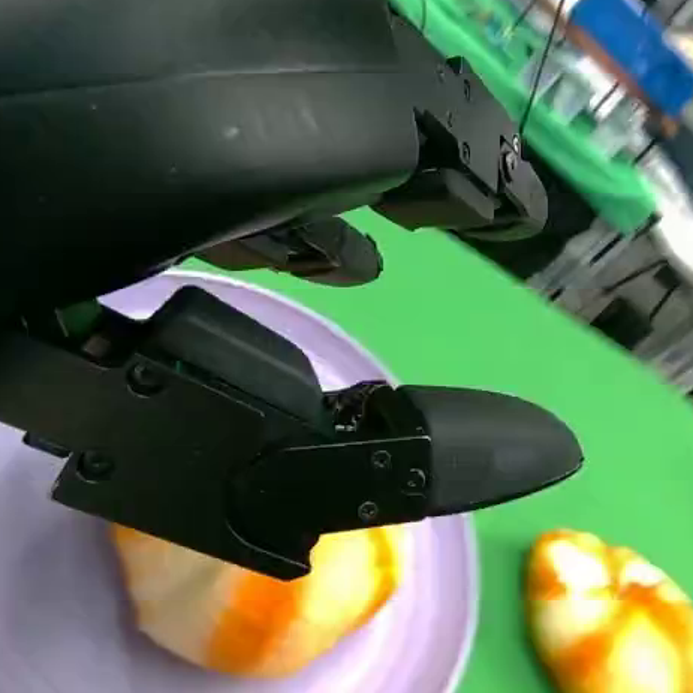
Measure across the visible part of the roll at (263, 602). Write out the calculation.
True span ≈ 7.6 cm
Edge pixels: (132, 602), (385, 602)
Span in pixels = 385 - 132 = 253 px
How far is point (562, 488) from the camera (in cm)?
37.5
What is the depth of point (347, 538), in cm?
18.6
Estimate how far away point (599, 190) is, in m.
0.876
